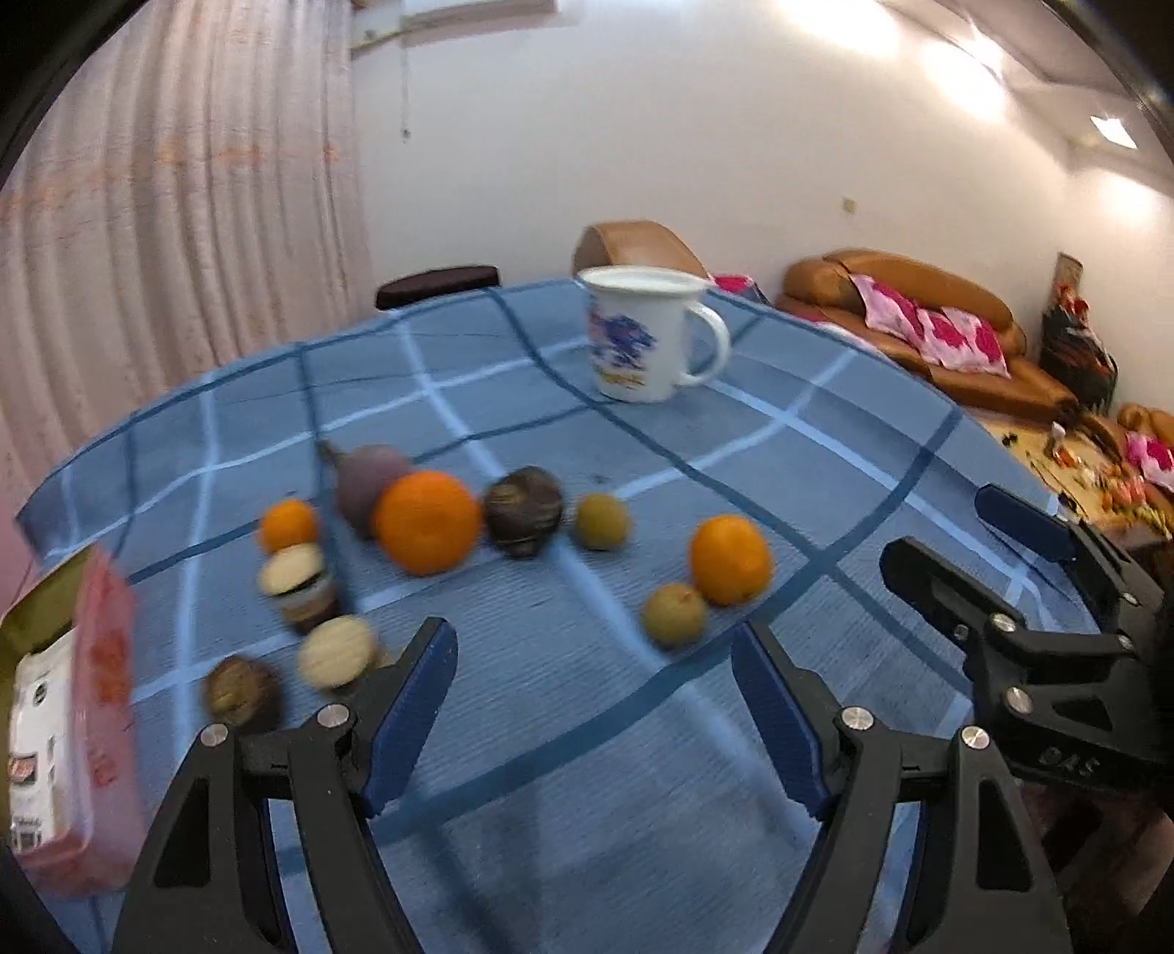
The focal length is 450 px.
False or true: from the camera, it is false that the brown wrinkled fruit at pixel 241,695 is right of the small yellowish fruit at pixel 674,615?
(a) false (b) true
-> b
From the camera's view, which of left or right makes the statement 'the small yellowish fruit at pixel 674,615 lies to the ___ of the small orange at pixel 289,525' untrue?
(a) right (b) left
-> b
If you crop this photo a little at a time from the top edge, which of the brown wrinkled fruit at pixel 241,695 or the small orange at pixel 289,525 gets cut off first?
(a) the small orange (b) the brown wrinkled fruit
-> a
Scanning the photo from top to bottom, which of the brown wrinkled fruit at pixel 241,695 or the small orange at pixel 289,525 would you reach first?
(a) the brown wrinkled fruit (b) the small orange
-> b
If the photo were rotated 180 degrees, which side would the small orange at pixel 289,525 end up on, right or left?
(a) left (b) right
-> b
